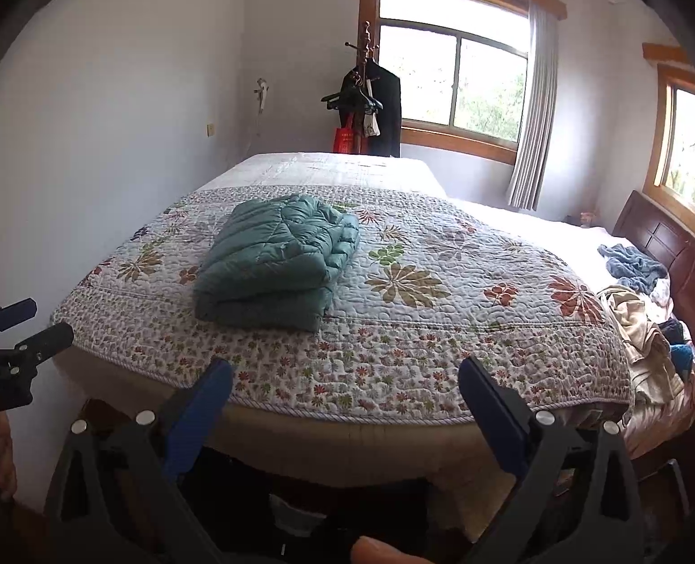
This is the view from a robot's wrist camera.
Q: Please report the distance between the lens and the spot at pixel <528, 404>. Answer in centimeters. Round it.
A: 28 centimeters
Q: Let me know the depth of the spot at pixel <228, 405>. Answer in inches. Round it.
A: 11 inches
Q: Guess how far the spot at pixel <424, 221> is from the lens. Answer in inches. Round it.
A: 28 inches
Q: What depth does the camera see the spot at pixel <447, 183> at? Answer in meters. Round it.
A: 2.16 meters
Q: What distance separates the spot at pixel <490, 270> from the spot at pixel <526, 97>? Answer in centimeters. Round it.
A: 214 centimeters
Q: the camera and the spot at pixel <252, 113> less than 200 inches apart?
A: yes
